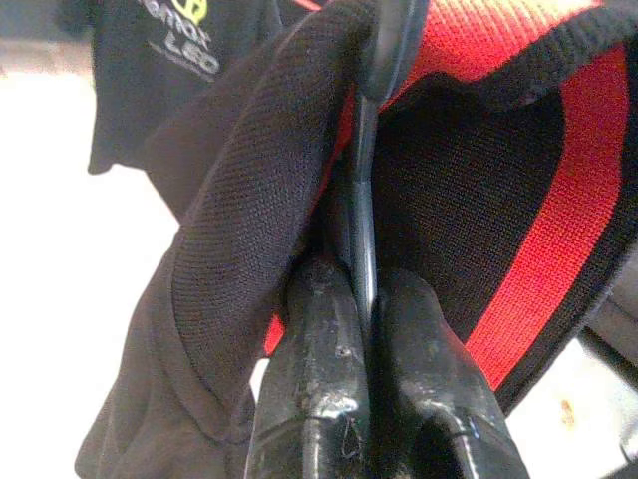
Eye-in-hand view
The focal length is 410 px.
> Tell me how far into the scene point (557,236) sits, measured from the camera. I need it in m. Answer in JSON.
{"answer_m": 0.082}
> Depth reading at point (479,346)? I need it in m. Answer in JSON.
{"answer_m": 0.096}
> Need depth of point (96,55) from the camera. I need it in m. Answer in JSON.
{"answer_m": 0.686}
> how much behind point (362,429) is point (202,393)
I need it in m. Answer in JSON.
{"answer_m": 0.046}
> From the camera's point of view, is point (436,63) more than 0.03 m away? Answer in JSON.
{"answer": true}
